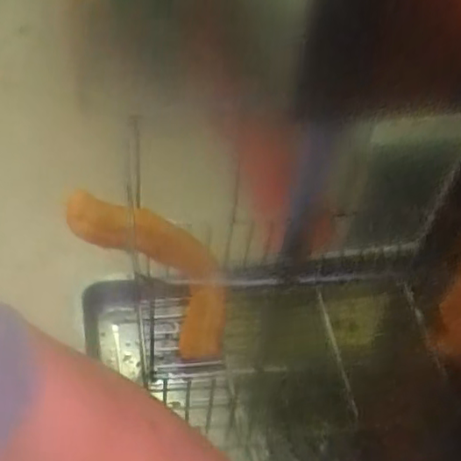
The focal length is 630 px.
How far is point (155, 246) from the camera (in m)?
0.689
